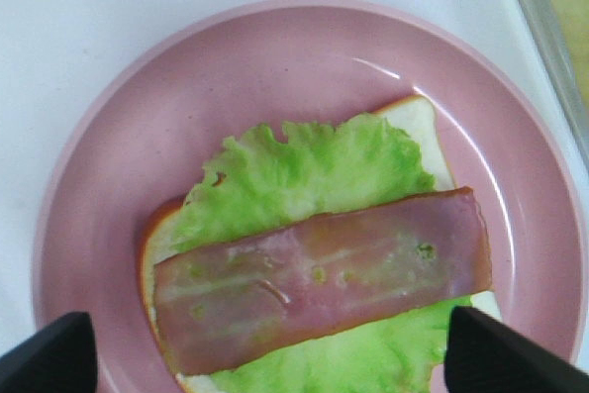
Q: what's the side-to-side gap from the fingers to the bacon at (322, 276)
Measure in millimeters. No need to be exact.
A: Right: 19 millimetres.
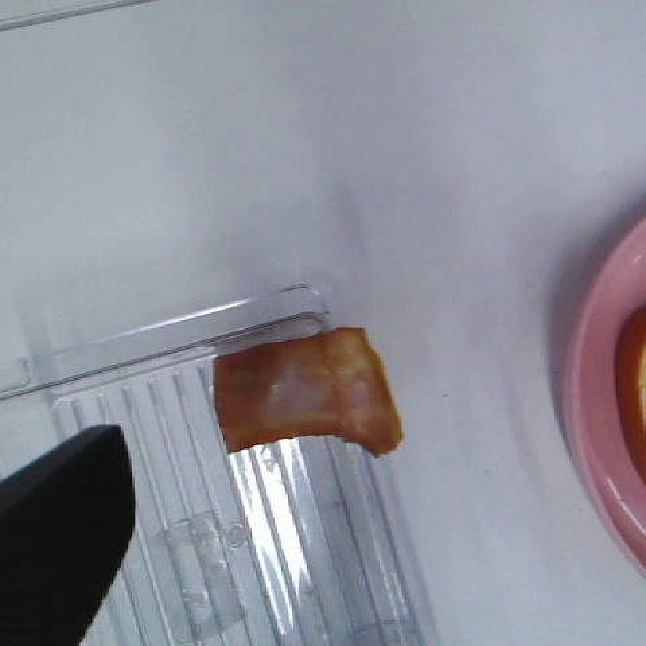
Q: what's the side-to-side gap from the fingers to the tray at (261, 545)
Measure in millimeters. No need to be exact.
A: Left: 58 millimetres.
